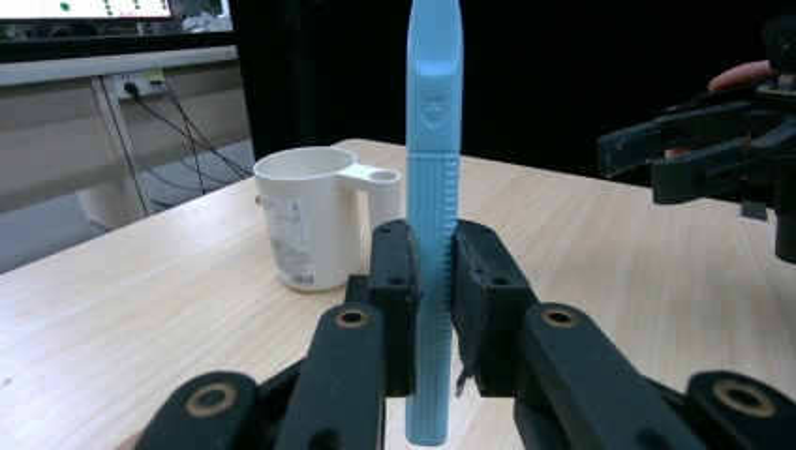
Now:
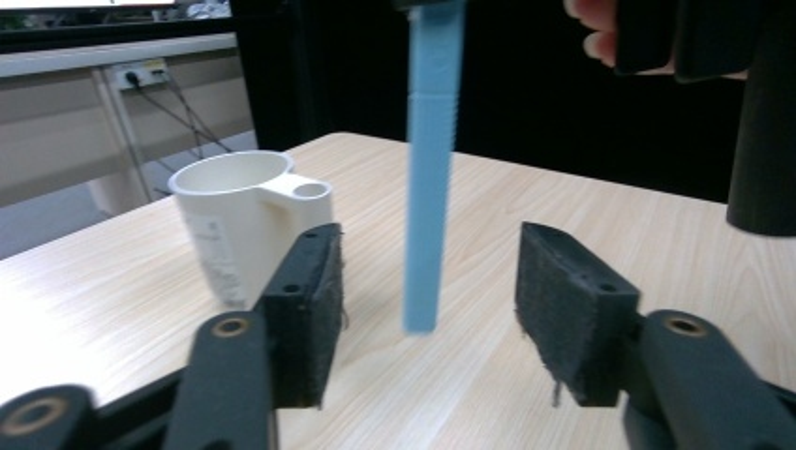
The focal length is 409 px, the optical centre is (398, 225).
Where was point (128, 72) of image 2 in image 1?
[127, 82]
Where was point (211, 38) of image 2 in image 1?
[207, 51]
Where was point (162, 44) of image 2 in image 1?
[161, 55]
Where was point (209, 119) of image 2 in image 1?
[205, 128]
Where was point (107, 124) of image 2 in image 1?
[105, 133]
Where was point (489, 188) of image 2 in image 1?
[502, 186]
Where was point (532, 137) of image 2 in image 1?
[525, 146]
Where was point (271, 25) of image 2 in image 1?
[272, 38]
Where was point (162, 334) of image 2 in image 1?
[238, 308]
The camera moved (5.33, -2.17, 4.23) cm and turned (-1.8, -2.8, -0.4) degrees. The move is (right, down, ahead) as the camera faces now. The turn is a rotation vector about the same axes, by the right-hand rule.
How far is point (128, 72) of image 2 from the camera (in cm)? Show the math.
Match in image 1: (127, 82)
Lens distortion: small
Corrected for the turn = (127, 82) rotated by (1.8, 2.8, 0.4) degrees = (153, 70)
Shift in x = 153 - 128 = 25 px
Pixels from centre = 153 - 398 = -245 px
Depth = (focal length * move right - pixels from centre * move ahead) / shift = (409 * 5.33 - (-245) * 4.23) / 25 = (2179.97 - (-1036.35)) / 25 = 3216.32 / 25 = 128.7 cm
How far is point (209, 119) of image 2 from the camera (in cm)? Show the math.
Match in image 1: (205, 128)
Lens distortion: small
Corrected for the turn = (205, 128) rotated by (1.8, 2.8, 0.4) degrees = (228, 115)
Shift in x = 228 - 209 = 19 px
Pixels from centre = 228 - 398 = -170 px
Depth = (focal length * move right - pixels from centre * move ahead) / shift = (409 * 5.33 - (-170) * 4.23) / 19 = (2179.97 - (-719.1)) / 19 = 2899.07 / 19 = 152.6 cm
